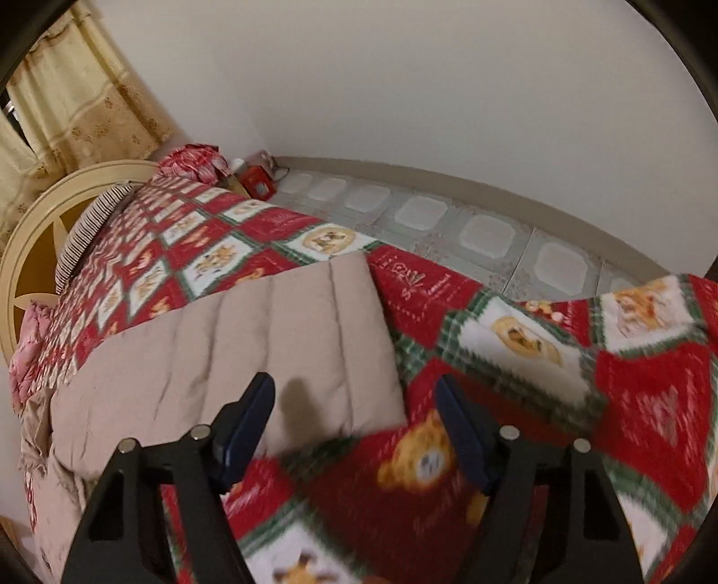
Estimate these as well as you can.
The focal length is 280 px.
Along the optical axis, the surface at x=443, y=113 lies beyond the surface at x=488, y=448 by 0.70 meters.
The real-world distance between the surface at x=340, y=430 and the surface at x=443, y=113 is approximately 1.05 meters.
In camera coordinates, the surface at x=322, y=448 has a depth of 0.12 meters.
Straight-line distance, the surface at x=571, y=415 to the surface at x=432, y=393: 0.07 meters.
Judging by eye, the surface at x=432, y=393 is 0.13 meters from the camera.
The photo places the surface at x=340, y=430 at a depth of 0.12 meters.
